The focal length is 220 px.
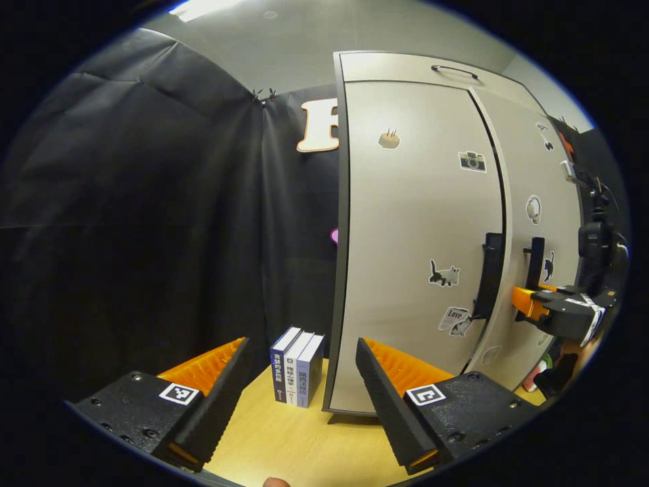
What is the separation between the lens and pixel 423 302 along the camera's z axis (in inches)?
12.09

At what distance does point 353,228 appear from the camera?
1.083 ft

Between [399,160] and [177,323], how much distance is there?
2.253 ft

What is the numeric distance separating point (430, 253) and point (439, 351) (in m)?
0.203

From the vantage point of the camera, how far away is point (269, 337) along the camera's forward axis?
3.119ft

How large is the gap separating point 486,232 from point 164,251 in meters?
0.686

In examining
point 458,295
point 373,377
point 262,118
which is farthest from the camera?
point 262,118

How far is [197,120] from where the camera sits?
472 mm

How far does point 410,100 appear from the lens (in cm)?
28.3

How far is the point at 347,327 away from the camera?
342mm

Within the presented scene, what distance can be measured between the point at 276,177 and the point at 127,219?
2.132 feet

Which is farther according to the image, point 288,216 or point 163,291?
point 288,216

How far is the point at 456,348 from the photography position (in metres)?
0.291

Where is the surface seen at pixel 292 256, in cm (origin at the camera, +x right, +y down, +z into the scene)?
(-13.3, 6.2, 88.6)

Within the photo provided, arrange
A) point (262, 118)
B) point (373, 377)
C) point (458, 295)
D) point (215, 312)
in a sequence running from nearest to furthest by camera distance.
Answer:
point (373, 377) → point (458, 295) → point (215, 312) → point (262, 118)

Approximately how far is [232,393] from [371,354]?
3.40 inches

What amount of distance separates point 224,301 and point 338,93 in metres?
0.766

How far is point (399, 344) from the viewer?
1.052 ft

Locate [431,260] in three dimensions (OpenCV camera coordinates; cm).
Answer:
(16.4, 2.8, 30.1)

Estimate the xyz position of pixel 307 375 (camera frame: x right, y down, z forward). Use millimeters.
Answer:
(-35, 391, 468)

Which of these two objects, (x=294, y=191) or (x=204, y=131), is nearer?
(x=204, y=131)

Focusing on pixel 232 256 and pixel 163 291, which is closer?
pixel 163 291

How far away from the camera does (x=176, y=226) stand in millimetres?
478
